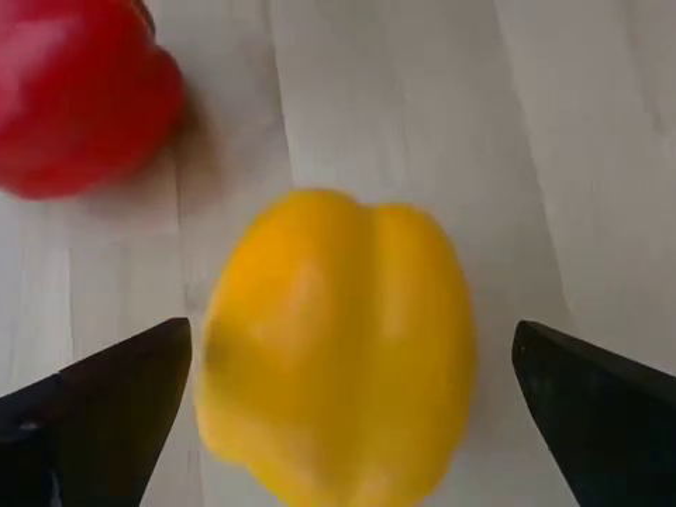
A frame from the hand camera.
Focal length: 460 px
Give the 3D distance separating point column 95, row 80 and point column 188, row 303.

83 mm.

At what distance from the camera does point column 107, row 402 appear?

72 mm.

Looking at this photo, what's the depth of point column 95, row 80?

131 mm.

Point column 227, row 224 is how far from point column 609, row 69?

162 mm.

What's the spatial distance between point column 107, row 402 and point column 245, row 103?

144 mm.

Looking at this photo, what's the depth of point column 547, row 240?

173 mm.

